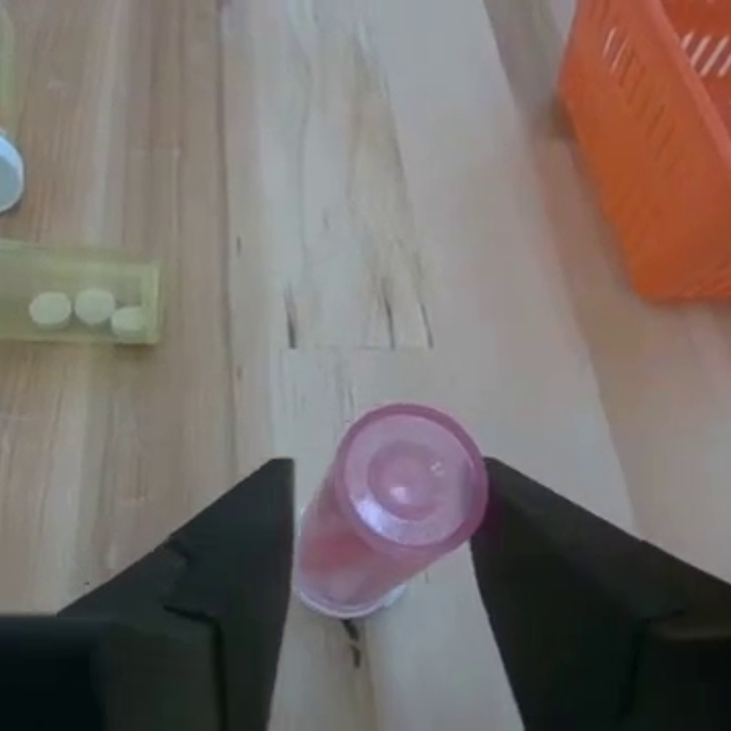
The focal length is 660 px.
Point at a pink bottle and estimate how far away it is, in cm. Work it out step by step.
Position in the image: (394, 508)
Endpoints: (326, 483), (449, 550)
Apparent span = √((449 − 326)² + (550 − 483)²) = 140 px
True span ≈ 1.9 cm
Distance from the camera = focal length × true span / apparent span = 660 × 1.9 / 140 = 9.0 cm
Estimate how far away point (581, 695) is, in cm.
6.9
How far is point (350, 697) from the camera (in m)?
0.135
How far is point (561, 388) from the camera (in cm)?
17.5
